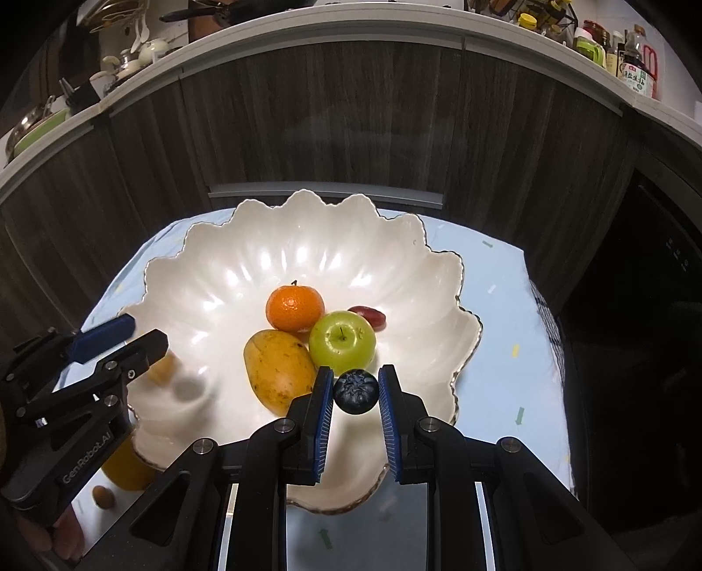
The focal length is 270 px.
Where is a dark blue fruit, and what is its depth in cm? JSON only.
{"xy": [356, 391], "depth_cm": 11.1}
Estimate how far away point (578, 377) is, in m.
0.483
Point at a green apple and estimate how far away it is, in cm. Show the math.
Location: (342, 340)
Endpoints: (309, 351), (374, 332)
Span in the image = sqrt((374 - 309)**2 + (351 - 332)**2) = 68 px
Physical span ~ 4.6 cm
Distance from the camera = focal length * physical span / span in the image = 270 * 4.6 / 68 = 18.3 cm
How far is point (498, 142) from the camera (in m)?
0.385
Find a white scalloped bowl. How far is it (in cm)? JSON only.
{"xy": [205, 296], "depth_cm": 24.5}
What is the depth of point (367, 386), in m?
0.112
